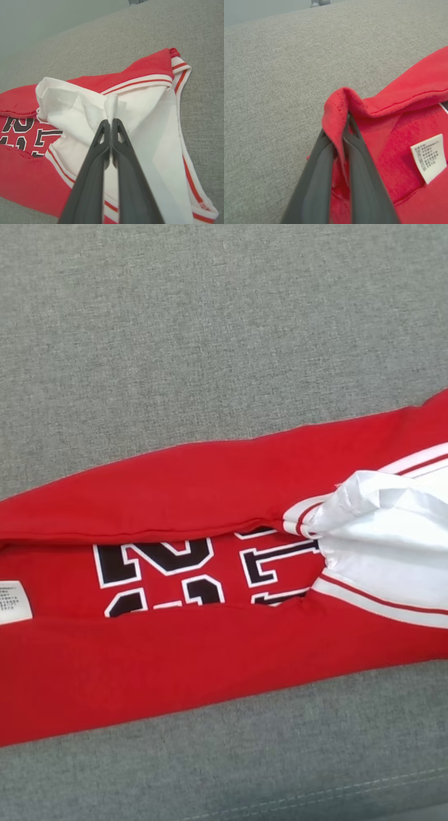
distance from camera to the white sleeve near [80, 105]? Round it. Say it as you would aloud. fifteen centimetres
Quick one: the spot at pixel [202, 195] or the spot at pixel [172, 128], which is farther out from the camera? the spot at pixel [172, 128]
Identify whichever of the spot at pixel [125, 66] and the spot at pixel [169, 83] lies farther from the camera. the spot at pixel [125, 66]
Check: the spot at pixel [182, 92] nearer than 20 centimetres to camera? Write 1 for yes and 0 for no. 1
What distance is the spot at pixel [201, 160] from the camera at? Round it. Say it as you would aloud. thirteen centimetres
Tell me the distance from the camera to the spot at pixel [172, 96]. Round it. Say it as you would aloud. sixteen centimetres
